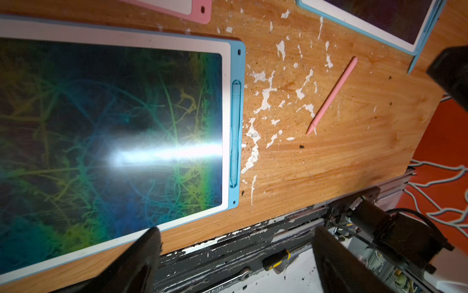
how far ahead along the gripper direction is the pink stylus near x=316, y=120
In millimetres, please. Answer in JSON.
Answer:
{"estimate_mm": 162}
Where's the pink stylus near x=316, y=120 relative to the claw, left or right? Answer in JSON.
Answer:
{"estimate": "right"}
